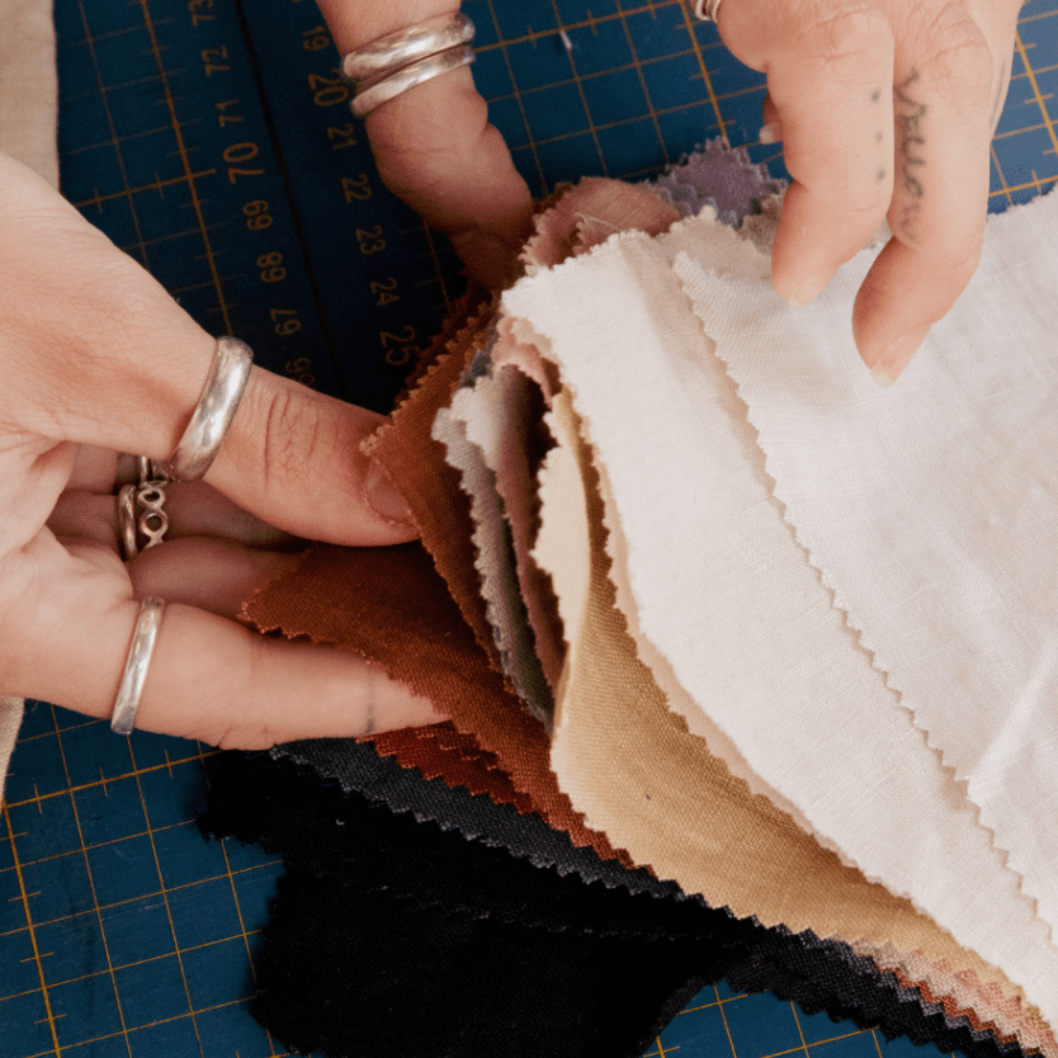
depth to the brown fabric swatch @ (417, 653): 7 in.
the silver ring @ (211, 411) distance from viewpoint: 7 in.
